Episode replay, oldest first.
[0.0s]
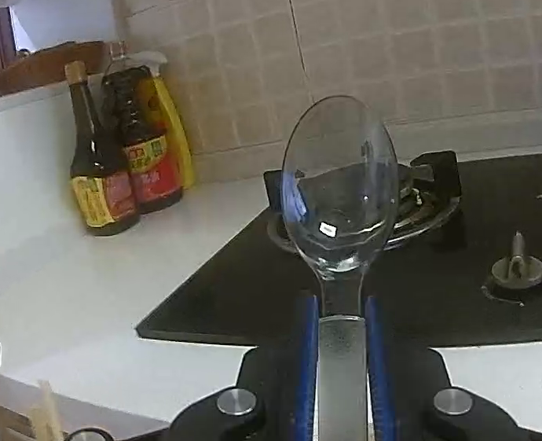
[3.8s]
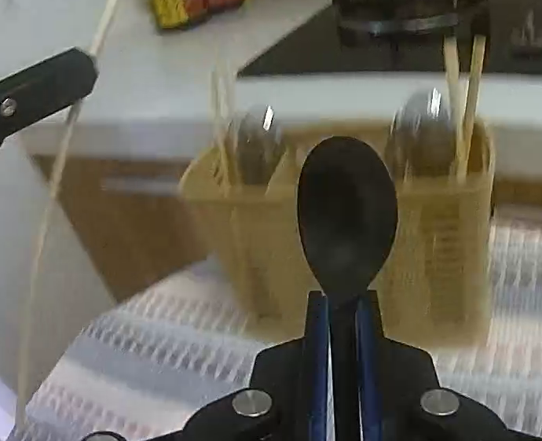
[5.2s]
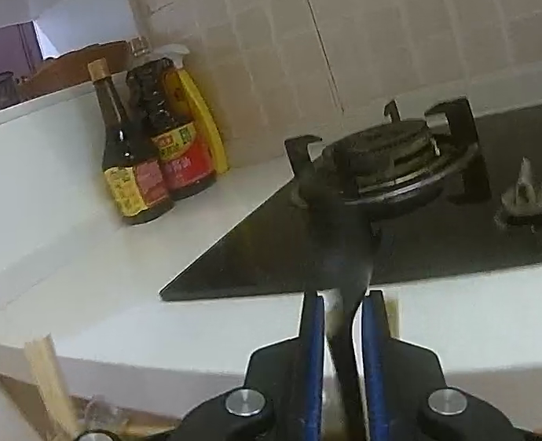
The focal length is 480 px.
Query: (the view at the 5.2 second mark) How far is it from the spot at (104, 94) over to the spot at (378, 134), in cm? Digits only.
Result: 45.0
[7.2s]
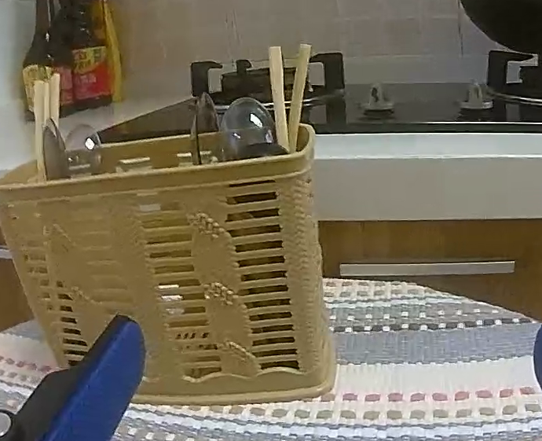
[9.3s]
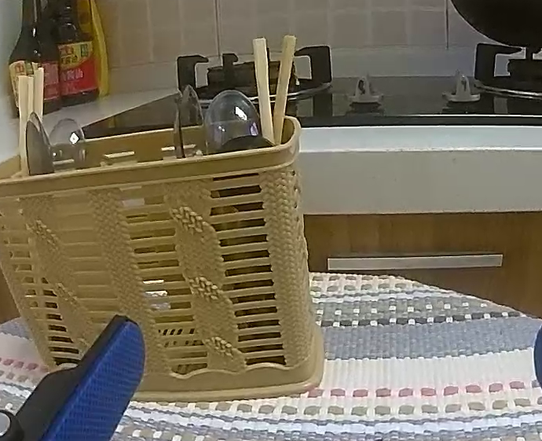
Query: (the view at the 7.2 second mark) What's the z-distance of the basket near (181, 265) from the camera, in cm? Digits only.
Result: 24.2
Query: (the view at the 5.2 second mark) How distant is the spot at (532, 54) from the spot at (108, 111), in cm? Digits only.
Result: 67.2
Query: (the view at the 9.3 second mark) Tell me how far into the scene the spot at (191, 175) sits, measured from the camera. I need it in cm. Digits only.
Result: 21.9
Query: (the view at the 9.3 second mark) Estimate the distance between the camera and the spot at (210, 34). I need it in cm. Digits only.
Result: 91.4
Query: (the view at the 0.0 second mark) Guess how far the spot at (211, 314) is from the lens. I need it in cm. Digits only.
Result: 40.6
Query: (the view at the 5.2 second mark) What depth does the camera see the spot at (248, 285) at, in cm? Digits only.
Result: 37.8
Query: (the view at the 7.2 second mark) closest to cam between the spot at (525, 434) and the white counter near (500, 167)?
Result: spot at (525, 434)
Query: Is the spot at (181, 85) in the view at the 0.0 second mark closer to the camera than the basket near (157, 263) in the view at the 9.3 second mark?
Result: No.
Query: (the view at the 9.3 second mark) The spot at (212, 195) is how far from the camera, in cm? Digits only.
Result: 22.4
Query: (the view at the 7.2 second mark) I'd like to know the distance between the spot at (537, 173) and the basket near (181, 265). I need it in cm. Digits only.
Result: 25.9
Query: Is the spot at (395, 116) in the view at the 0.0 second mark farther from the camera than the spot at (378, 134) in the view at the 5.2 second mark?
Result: Yes.
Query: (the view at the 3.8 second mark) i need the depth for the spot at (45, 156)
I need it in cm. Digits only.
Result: 64.5
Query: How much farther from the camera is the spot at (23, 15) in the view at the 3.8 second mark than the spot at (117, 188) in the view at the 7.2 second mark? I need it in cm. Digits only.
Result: 37.7
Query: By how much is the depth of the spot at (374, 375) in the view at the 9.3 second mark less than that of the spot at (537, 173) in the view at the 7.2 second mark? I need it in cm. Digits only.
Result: 4.4
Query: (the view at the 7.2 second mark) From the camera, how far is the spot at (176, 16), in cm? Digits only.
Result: 92.7
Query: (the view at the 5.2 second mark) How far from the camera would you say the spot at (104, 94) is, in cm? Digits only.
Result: 73.2
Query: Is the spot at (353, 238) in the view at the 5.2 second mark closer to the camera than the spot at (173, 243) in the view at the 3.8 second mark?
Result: Yes.
